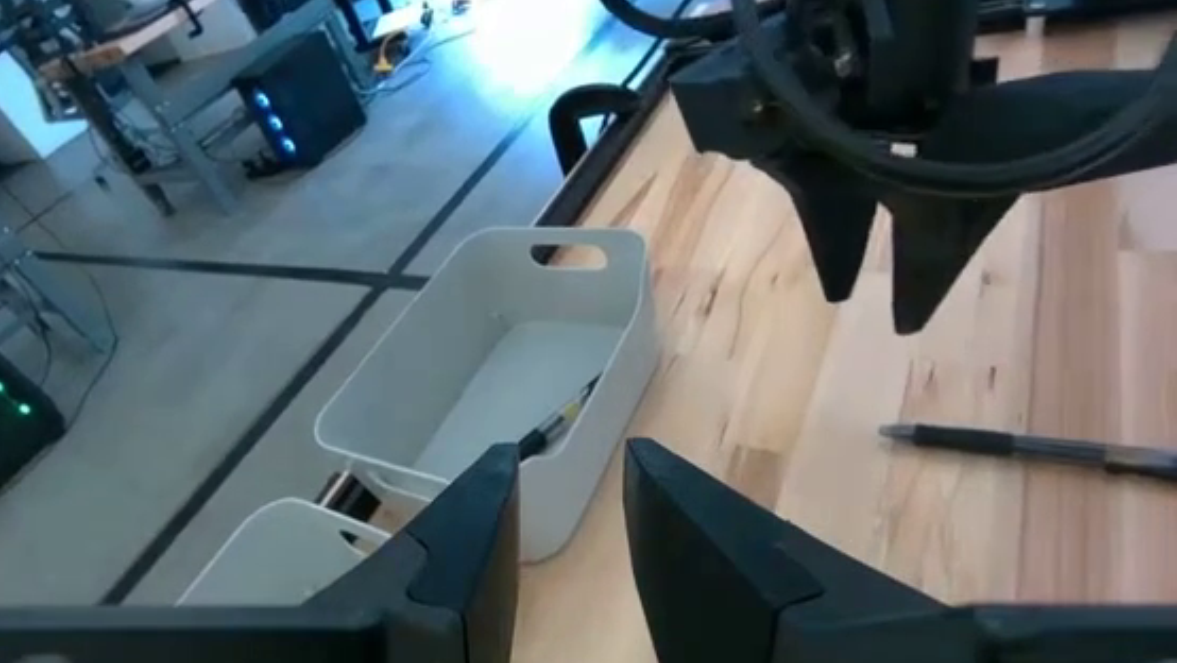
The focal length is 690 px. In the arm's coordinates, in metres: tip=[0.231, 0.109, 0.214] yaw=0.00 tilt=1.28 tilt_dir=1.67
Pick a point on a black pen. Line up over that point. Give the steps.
Black pen: pixel (1127, 460)
Spot straight below the gripper: below the image
Gap right in the image ≈ 0.203 m
Gap up in the image ≈ 0.131 m
Image right, in the arm's axes = (cos(yaw), sin(yaw)) = (cos(0.00), sin(0.00)) = (1.000, 0.000)
Image up, in the arm's axes = (-sin(yaw), cos(yaw)) = (0.000, 1.000)
Move = gap right × image right + gap up × image up = 0.203 × (1.000, 0.000) + 0.131 × (0.000, 1.000) = (0.203, 0.131) m
Target = tip + move = (0.231, 0.109) + (0.203, 0.131) = (0.434, 0.240) m
Distance to move = √(0.203² + 0.131²) = 0.242 m
Lined up to begin with (within 0.02 m)? 0.242 ≥ 0.02, so no
